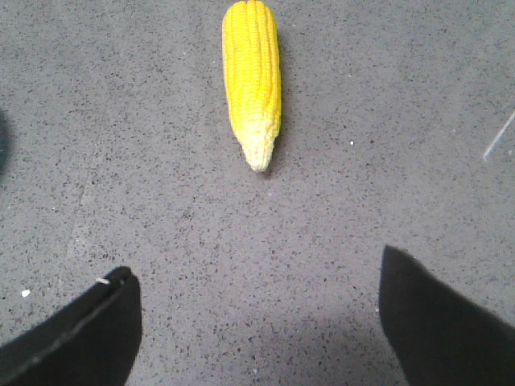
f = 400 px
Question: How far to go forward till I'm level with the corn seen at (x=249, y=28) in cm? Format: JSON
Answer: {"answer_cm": 28}

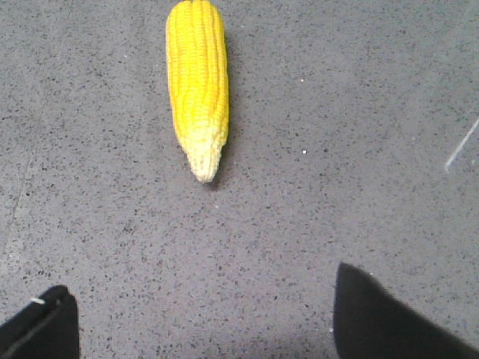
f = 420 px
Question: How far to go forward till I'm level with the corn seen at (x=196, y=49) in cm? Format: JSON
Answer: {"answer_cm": 26}

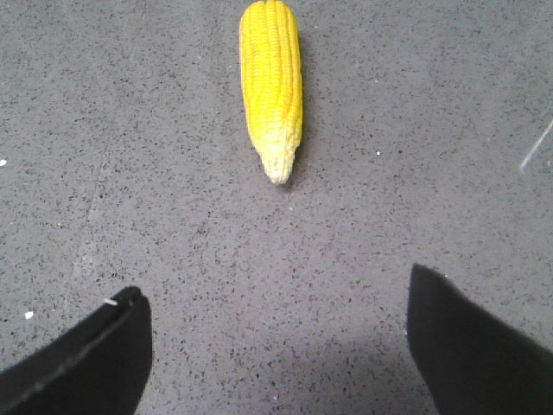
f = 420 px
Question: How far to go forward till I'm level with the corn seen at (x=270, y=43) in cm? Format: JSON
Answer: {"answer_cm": 27}

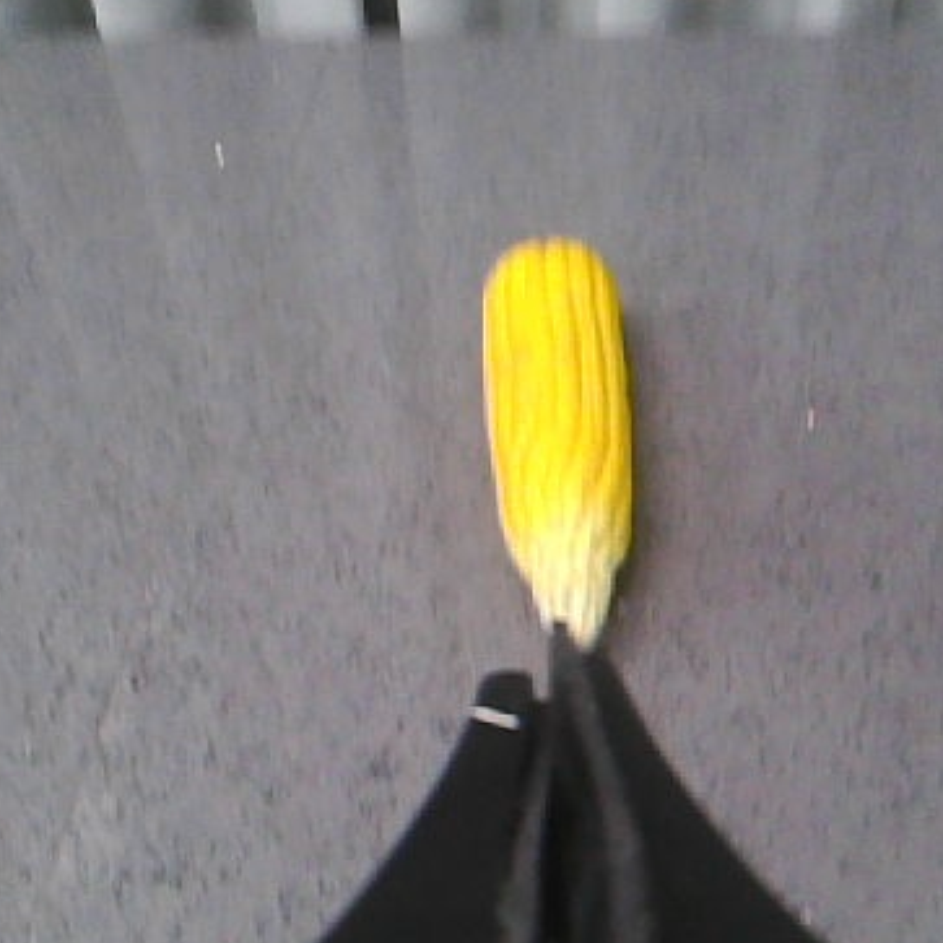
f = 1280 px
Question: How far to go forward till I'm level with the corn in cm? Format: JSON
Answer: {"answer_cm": 31}

